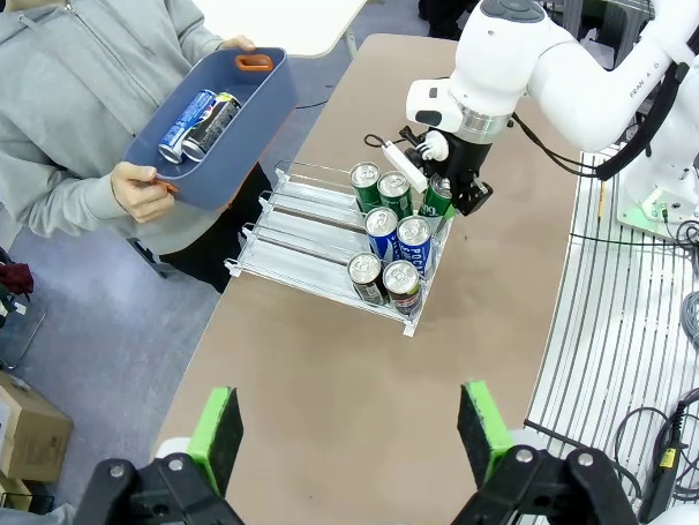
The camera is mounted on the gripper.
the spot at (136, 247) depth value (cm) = 176
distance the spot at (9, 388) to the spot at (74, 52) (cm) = 195
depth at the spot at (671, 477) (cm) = 53
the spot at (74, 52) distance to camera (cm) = 49
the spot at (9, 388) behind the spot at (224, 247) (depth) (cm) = 61
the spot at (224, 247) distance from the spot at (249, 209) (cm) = 11
